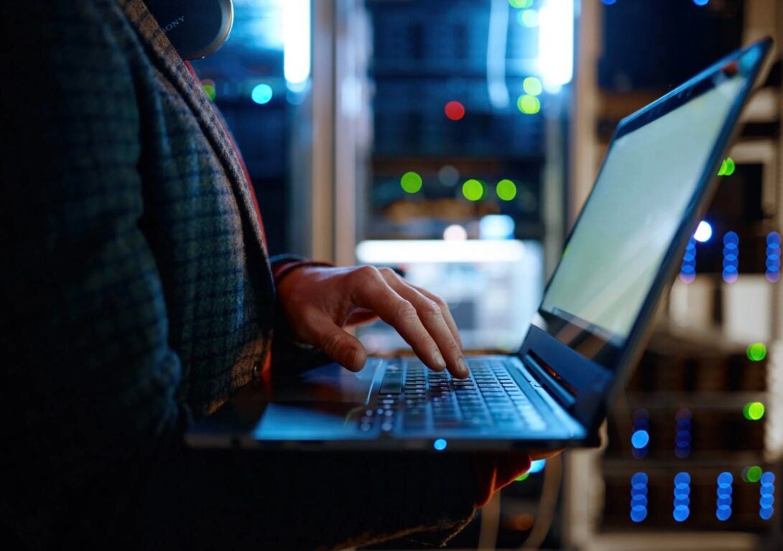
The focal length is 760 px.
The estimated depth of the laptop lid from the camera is 18 in.
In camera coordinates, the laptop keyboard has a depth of 18 in.
